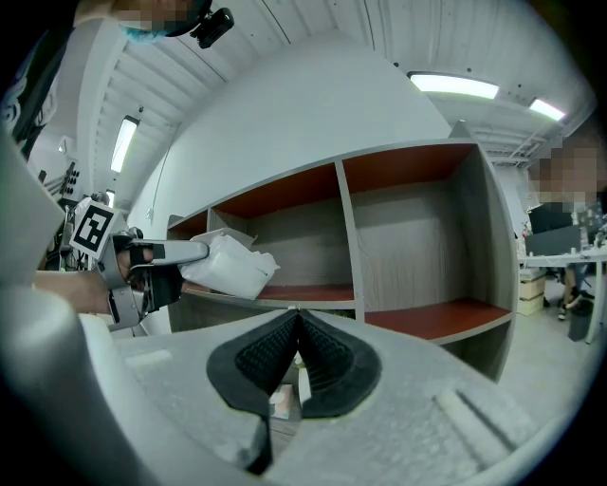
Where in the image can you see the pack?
(233, 266)

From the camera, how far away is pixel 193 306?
1.491ft

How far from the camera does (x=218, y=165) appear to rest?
528 millimetres

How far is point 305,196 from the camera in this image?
31.7cm

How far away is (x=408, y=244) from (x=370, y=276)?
0.106 meters

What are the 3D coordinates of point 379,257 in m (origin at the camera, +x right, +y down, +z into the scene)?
(0.160, 0.034, 0.280)

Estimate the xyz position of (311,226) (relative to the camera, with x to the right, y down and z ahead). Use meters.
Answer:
(0.019, -0.037, 0.347)

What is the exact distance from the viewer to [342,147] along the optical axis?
336mm

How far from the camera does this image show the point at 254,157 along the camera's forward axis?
0.448 meters

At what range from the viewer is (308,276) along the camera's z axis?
1.102ft

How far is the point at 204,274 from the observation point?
0.558ft

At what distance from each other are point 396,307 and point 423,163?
0.930 ft

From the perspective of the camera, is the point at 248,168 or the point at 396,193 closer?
the point at 396,193

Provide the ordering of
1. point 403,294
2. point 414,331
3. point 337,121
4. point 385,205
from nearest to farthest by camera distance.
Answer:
point 414,331
point 403,294
point 385,205
point 337,121

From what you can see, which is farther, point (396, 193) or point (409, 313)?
point (396, 193)

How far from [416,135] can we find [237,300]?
569mm

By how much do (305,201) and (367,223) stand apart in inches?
6.01

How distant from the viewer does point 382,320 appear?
0.730ft
